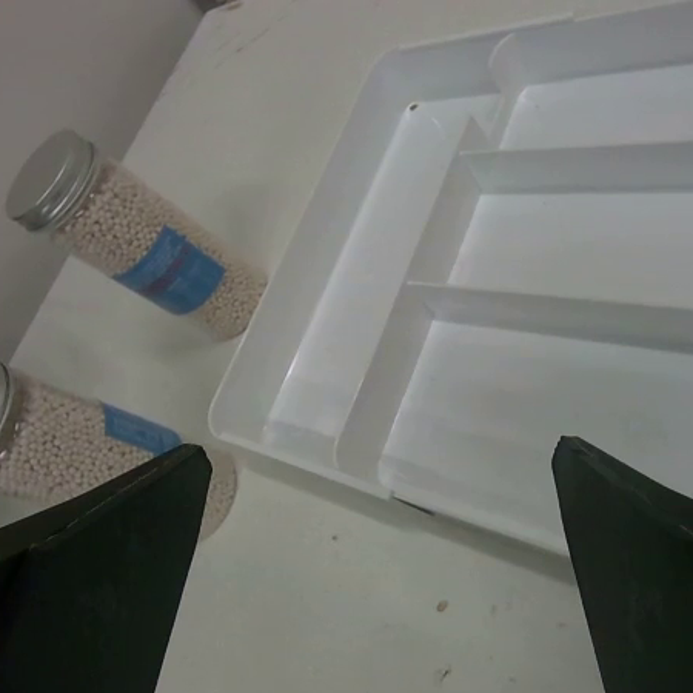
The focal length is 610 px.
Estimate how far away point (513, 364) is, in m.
0.293
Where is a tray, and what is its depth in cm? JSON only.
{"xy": [604, 231], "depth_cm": 29.7}
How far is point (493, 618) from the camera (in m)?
0.252
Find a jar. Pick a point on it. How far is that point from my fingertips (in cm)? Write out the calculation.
Where the fingertips would meet: at (379, 453), depth ≈ 14.9 cm
Jar: at (70, 193), depth ≈ 31.3 cm
Ahead = object depth - fingertip depth = 31.3 - 14.9 = 16.4 cm
Right of the fingertips ≈ -16.7 cm
Down from the fingertips ≈ -11.4 cm
Total distance = √(ahead² + right² + down²) = √(16.4² + (-16.7)² + (-11.4)²) = 26.0 cm
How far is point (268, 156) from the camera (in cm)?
49.2
